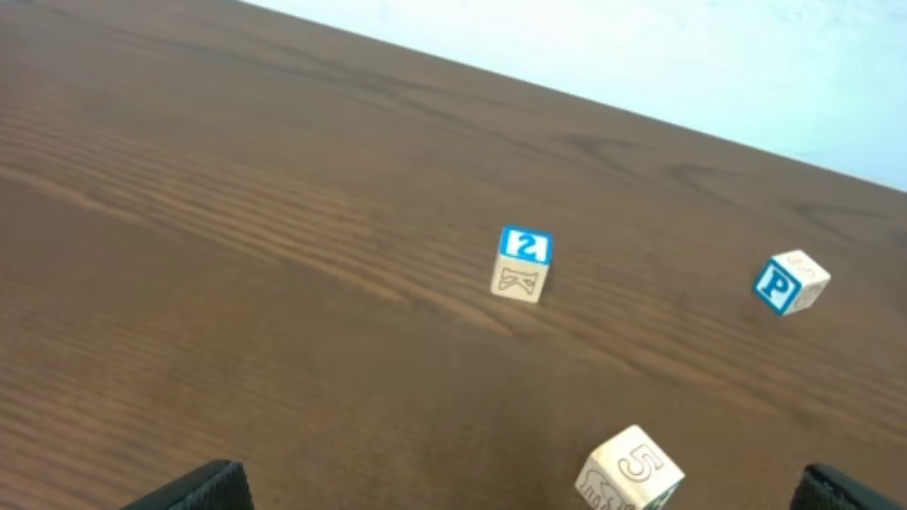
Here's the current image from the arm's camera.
Query: how long the stray block at pixel x=525, y=245 is, in inches?
Result: 1.6
Query: Does the stray block at pixel x=525, y=245 measure less than 2.5 inches from side to side?
Result: Yes
Query: Find the depth of the stray block at pixel x=525, y=245. Give it in inches.
Result: 13.2
